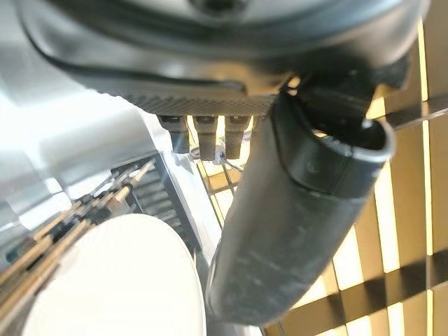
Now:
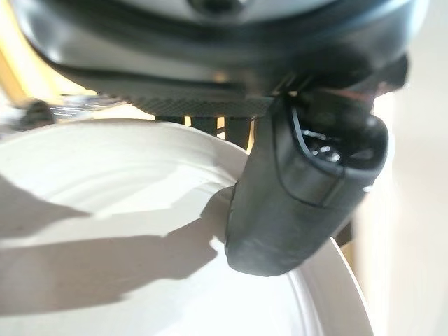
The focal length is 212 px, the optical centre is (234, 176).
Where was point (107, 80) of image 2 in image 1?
on the gripper
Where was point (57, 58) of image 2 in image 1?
on the gripper
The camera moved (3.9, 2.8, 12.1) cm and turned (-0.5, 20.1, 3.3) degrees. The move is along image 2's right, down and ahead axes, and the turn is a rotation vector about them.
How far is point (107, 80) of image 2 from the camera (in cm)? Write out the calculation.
Same point in image 1: it moves with the camera, so can't triangulate
Depth ~ 5.5 cm
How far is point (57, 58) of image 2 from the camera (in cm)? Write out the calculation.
Same point in image 1: it moves with the camera, so can't triangulate
Depth ~ 5.0 cm
